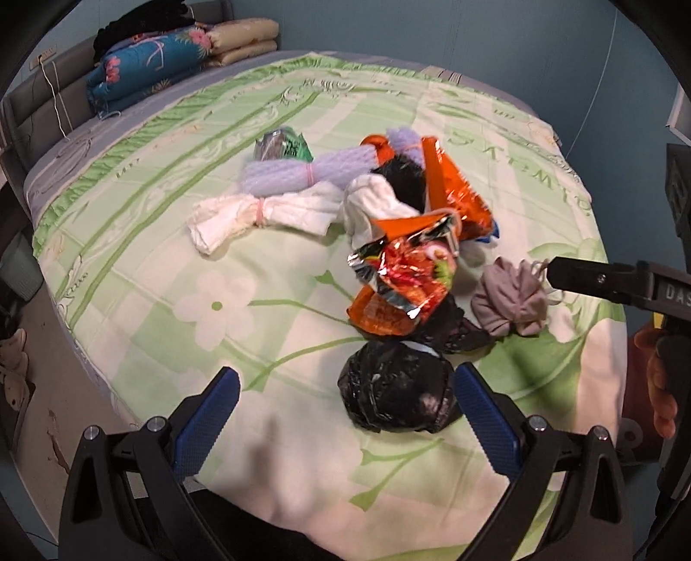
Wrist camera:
What's the z-distance of point x=436, y=143 from the camera? Measure in mm. Return JSON.
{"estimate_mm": 161}
Point x=559, y=270 closer than 72 mm to the lens? Return JSON.
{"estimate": false}
From the viewpoint of this shot, is point x=341, y=376 under 100 mm away? Return JSON.
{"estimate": false}
Which is at less depth: point x=180, y=317 or point x=220, y=224? Return JSON.
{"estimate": "point x=180, y=317"}
How far apart, point to point, are point x=436, y=143 and point x=341, y=376? Measure in mm. Return JSON.
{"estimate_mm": 170}
For this image, is the camera closer to point x=324, y=296 or not, when compared with point x=497, y=152? Return JSON.
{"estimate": true}
How far off is point x=324, y=296 from point x=559, y=270? Measure in mm. Return JSON.
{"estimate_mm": 165}
